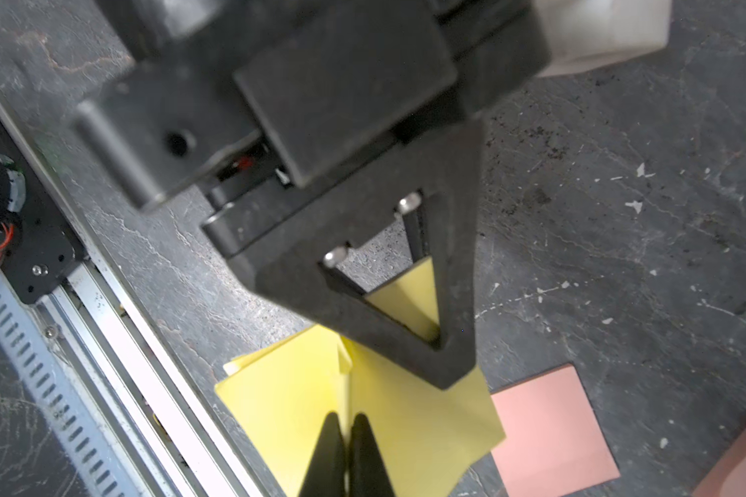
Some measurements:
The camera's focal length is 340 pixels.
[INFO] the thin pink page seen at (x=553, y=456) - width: 0.078 m
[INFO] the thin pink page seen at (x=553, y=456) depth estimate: 0.243 m
